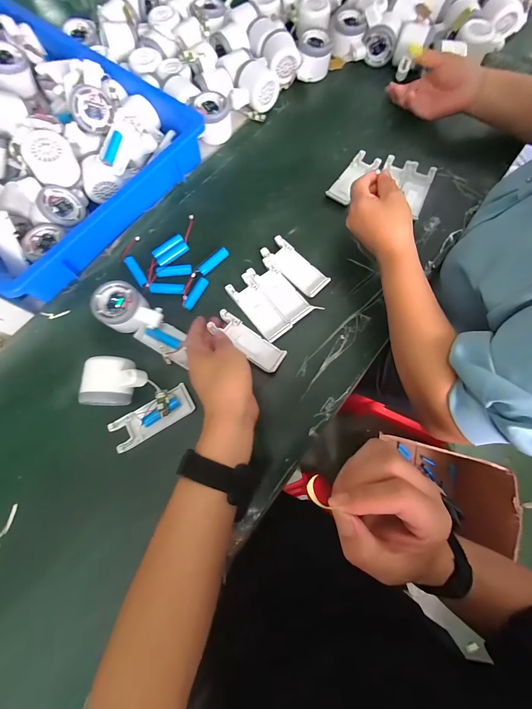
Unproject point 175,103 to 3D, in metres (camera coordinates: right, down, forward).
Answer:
(-0.142, -0.395, 0.451)

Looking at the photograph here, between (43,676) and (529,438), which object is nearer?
(529,438)

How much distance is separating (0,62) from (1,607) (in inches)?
29.17

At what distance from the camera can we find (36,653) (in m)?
0.373

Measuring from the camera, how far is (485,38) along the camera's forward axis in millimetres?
493

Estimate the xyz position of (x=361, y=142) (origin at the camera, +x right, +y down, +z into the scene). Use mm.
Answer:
(163, -363, 500)

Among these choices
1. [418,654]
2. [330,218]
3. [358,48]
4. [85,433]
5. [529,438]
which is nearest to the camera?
[529,438]

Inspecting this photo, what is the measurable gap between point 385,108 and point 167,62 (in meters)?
0.391

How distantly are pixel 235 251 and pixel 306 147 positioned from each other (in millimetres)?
233

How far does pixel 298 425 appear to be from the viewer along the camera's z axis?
1.340 ft

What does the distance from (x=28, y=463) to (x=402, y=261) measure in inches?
20.29

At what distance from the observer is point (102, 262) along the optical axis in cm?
44.0

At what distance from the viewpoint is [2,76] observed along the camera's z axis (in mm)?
430

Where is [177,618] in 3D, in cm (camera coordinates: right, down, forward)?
(-6.5, 19.0, 23.7)

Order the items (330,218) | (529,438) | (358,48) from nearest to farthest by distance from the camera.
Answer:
(529,438) → (330,218) → (358,48)

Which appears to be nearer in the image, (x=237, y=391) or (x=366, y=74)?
(x=237, y=391)

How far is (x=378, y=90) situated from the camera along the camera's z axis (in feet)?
1.753

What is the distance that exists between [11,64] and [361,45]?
0.578 m

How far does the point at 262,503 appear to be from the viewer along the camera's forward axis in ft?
1.248

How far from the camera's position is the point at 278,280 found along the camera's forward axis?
1.422 feet

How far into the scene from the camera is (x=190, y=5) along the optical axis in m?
0.517

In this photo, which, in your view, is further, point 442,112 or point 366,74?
point 366,74

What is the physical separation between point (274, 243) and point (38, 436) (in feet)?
1.346
